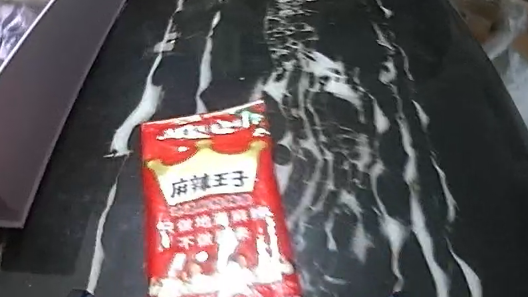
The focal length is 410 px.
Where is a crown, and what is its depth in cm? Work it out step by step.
Pixel: (209, 178)
Endpoints: (155, 177), (257, 160)
Size in pixels = √((257 - 155)² + (177 - 160)²) = 103 px
Physical size ≈ 4.3 cm
Distance from the camera = focal length × physical size / size in pixels = 410 × 4.3 / 103 = 17.1 cm
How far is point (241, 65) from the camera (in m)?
0.224
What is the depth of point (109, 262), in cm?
15.6
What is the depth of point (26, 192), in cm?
17.1
